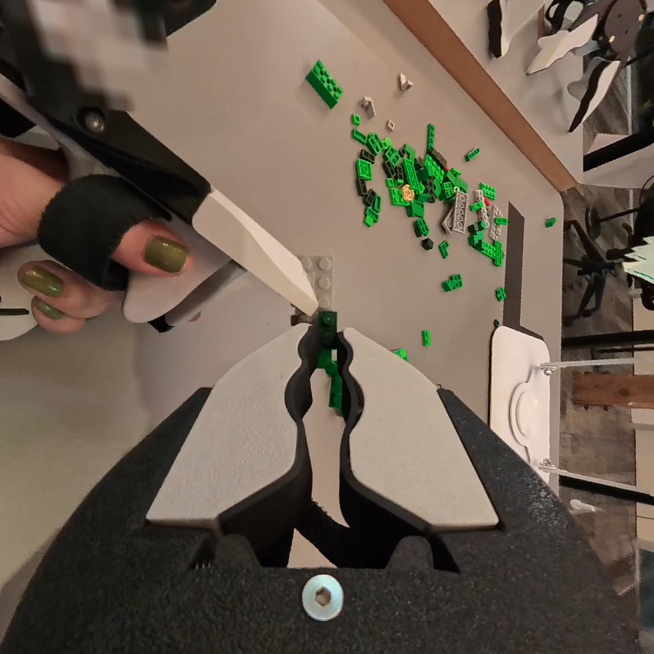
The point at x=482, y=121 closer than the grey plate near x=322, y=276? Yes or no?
No.
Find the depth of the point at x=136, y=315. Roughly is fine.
0.14 meters or so.
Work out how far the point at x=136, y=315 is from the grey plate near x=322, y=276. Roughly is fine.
0.08 meters
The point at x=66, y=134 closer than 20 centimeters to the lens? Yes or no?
Yes.
